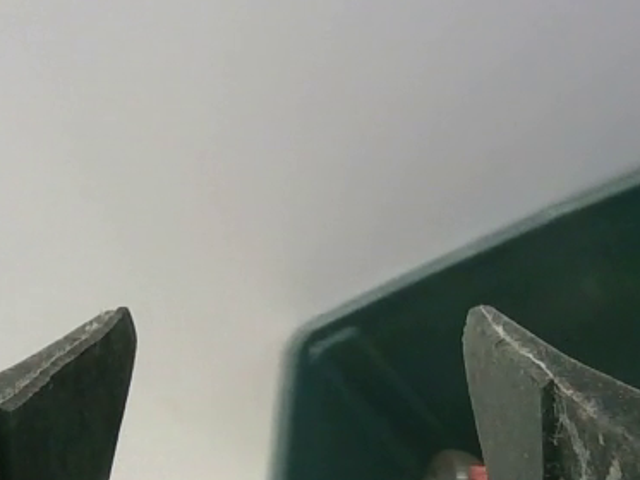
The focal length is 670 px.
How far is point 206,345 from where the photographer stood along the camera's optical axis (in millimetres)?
487

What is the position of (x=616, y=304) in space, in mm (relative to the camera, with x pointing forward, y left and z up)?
(443, -196, -43)

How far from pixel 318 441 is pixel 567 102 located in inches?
9.94

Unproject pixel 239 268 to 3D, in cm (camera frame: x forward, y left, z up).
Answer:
(45.1, 5.4, -1.9)

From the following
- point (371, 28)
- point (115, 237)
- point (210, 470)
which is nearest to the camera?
point (371, 28)

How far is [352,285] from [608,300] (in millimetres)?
169

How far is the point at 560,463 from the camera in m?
0.090

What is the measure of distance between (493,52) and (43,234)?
302 mm

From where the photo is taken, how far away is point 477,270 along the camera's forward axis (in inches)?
17.02

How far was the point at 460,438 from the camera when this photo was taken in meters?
0.511

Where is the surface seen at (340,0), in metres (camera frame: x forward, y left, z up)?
(0.357, -0.011, 0.128)

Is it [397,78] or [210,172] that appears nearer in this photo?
[397,78]

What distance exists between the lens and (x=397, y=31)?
36.5cm

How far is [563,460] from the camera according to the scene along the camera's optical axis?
89 millimetres

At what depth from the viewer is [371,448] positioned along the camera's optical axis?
469 mm

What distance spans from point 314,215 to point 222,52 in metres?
0.116

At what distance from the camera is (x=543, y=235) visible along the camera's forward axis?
41.8 centimetres

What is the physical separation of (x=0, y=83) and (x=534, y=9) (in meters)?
0.301

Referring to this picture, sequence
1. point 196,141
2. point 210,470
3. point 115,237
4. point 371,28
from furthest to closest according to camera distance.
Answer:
point 210,470, point 115,237, point 196,141, point 371,28

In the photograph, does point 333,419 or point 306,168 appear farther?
point 333,419

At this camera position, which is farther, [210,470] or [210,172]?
[210,470]

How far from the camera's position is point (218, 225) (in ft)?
1.422

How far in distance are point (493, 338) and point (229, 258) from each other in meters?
0.337
